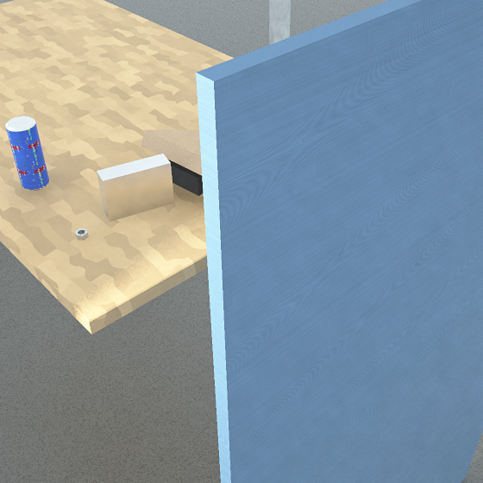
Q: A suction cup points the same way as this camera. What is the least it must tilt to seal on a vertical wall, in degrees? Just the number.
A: 39
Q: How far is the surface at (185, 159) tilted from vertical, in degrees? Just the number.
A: 23
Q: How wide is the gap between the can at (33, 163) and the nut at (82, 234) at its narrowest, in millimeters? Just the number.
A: 169
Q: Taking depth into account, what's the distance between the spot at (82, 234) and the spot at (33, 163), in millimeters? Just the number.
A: 185
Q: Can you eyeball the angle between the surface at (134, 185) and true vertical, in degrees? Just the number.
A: 0
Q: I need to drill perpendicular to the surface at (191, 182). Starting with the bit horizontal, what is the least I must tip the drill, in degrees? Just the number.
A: 0
